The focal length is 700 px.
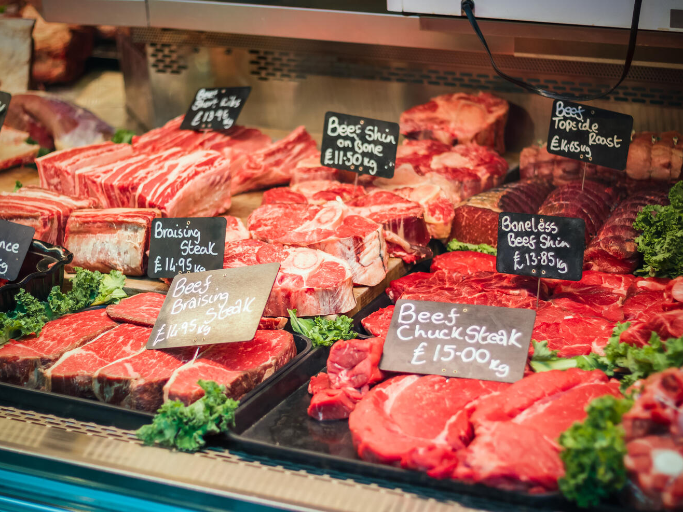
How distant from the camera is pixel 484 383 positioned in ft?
7.78

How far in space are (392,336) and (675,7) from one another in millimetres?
1651

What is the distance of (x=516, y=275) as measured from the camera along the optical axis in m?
3.16

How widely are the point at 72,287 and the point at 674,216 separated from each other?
2.68 metres

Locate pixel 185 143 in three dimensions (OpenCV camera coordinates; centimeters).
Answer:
(-98, -71, 440)

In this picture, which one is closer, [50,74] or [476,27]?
[476,27]

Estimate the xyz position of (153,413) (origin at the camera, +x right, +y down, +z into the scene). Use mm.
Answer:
(-629, 528, 2344)

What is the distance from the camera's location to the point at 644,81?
3.93 m

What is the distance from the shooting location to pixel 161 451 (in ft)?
7.22

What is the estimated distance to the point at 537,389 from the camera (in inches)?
87.3

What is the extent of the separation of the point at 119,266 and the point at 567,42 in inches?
95.2

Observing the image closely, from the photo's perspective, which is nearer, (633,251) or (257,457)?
(257,457)

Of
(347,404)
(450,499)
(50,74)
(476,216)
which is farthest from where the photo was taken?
(50,74)

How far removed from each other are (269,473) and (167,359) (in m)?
0.68

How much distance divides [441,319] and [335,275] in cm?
65

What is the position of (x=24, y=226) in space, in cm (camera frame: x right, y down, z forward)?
(-138, -13, 304)

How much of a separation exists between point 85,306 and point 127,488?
119cm

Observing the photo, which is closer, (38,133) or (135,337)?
(135,337)

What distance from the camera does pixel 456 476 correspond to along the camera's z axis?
198 cm

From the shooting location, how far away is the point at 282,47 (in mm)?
4833

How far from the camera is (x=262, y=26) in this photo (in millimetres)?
3881

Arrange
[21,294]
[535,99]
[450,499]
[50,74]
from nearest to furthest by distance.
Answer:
1. [450,499]
2. [21,294]
3. [535,99]
4. [50,74]

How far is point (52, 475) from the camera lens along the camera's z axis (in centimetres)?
220
